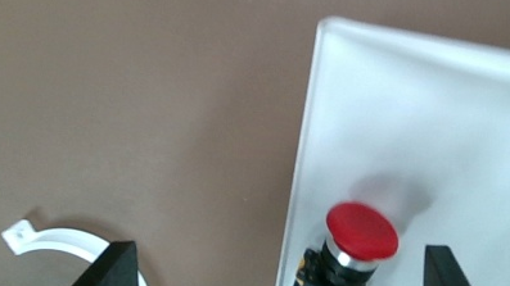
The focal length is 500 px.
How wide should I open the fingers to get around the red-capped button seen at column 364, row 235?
3.5cm

